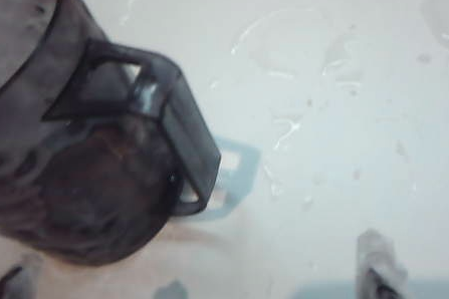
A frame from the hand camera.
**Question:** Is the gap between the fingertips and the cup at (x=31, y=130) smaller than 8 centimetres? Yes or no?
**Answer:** Yes.

